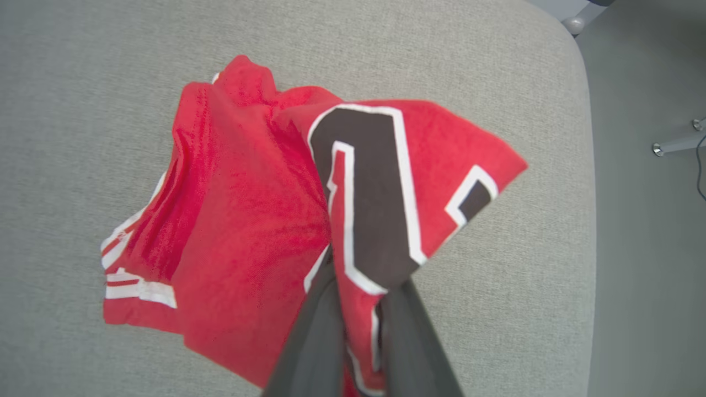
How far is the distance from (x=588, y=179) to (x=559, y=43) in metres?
0.16

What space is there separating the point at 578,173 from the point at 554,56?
0.13 metres

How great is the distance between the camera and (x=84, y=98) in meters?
0.20

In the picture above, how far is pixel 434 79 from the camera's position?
0.24 m

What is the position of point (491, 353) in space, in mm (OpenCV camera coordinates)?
(114, 127, 217)

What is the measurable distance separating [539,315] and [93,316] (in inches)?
13.54

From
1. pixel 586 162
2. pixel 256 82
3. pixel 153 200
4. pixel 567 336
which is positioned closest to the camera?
pixel 153 200

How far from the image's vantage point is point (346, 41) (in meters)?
0.24

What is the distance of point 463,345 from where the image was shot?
214 millimetres

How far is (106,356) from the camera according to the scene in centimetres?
18.0

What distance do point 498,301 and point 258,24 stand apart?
31.2cm

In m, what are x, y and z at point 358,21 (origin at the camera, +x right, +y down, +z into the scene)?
(0.007, -0.162, 0.246)

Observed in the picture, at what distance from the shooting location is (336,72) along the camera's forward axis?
0.23m

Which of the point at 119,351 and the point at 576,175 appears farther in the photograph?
the point at 576,175

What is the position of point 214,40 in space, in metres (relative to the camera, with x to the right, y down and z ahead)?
(-0.114, -0.131, 0.221)

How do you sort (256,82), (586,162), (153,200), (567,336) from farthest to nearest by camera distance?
(586,162), (567,336), (256,82), (153,200)

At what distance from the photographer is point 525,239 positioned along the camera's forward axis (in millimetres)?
236

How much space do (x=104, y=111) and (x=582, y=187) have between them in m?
0.42

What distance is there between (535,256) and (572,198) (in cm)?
7.2

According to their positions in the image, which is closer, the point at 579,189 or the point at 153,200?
the point at 153,200

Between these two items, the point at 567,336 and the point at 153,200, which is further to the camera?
the point at 567,336

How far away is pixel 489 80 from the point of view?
0.25 meters

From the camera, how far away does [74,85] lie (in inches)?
7.82
